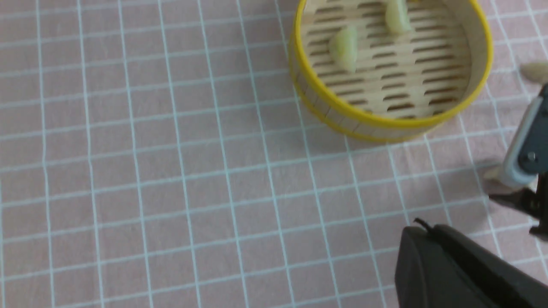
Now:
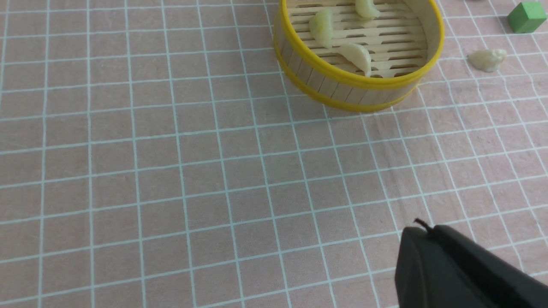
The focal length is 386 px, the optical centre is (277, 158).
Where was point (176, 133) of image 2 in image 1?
[182, 176]
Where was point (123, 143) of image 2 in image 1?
[127, 190]
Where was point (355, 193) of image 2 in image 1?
[378, 237]
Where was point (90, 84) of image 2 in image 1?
[89, 125]
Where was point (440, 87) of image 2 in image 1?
[484, 108]
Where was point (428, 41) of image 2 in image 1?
[472, 57]
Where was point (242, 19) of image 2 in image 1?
[253, 36]
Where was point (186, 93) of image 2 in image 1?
[192, 129]
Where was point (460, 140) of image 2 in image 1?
hidden
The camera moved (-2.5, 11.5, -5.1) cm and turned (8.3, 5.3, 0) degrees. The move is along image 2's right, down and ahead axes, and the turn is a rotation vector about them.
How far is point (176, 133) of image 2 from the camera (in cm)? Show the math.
Same point in image 1: (182, 176)
Lens distortion: small
With the camera's turn undone = (182, 176) rotated by (-8.3, -5.3, 0) degrees = (141, 234)
Parallax in y = 234 - 133 = 101 px
Pixels from centre = 234 - 158 = 76 px
Depth = (focal length * move down - pixels from centre * move ahead) / parallax = (386 * 11.5 - 76 * (-5.1)) / 101 = (4439 - (-387.6)) / 101 = 4826.6 / 101 = 47.8 cm
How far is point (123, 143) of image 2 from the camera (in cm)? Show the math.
Same point in image 1: (127, 190)
Lens distortion: small
With the camera's turn undone = (127, 190) rotated by (-8.3, -5.3, 0) degrees = (80, 250)
Parallax in y = 250 - 143 = 107 px
Pixels from centre = 250 - 158 = 92 px
Depth = (focal length * move down - pixels from centre * move ahead) / parallax = (386 * 11.5 - 92 * (-5.1)) / 107 = (4439 - (-469.2)) / 107 = 4908.2 / 107 = 45.9 cm
